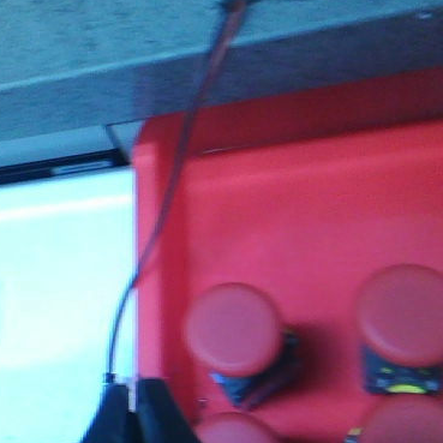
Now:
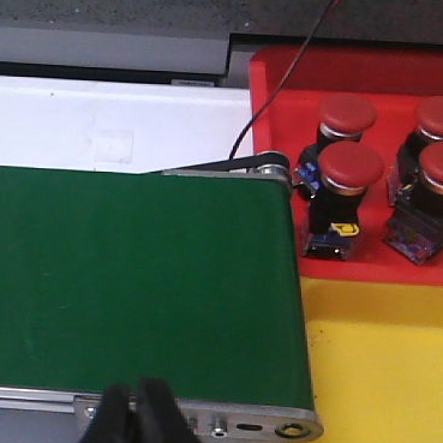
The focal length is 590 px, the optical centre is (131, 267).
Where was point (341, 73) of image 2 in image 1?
[280, 125]
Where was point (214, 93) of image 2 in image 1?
[108, 183]
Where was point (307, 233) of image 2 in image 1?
out of view
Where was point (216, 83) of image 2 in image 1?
[111, 160]
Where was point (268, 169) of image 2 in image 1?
out of view
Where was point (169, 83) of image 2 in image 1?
[52, 175]
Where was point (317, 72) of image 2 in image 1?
[243, 131]
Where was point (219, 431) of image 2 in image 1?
out of view
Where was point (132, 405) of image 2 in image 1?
on the gripper
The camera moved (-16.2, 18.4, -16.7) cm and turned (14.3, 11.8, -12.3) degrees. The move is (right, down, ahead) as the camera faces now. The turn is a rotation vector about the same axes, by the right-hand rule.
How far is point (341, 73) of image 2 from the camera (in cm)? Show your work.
In image 1: (280, 125)
Lens distortion: small
With the camera's turn undone = (280, 125) rotated by (-14.3, -11.8, 12.3) degrees = (164, 297)
Disparity in y = 297 - 73 = 224 px
Pixels from centre = 297 - 267 = 30 px
Depth = (focal length * move down - pixels from centre * move ahead) / disparity = (590 * 18.4 - 30 * (-16.7)) / 224 = (10856 - (-501)) / 224 = 11357 / 224 = 50.7 cm
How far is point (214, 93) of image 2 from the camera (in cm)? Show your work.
In image 1: (108, 183)
Lens distortion: small
With the camera's turn undone = (108, 183) rotated by (-14.3, -11.8, 12.3) degrees = (-13, 314)
Disparity in x = -13 - 214 = -227 px
Pixels from centre = -13 - 131 = -144 px
Depth = (focal length * move right - pixels from centre * move ahead) / disparity = (590 * (-16.2) - (-144) * (-16.7)) / (-227) = (-9558 - 2404.8) / (-227) = -11962.8 / (-227) = 52.7 cm
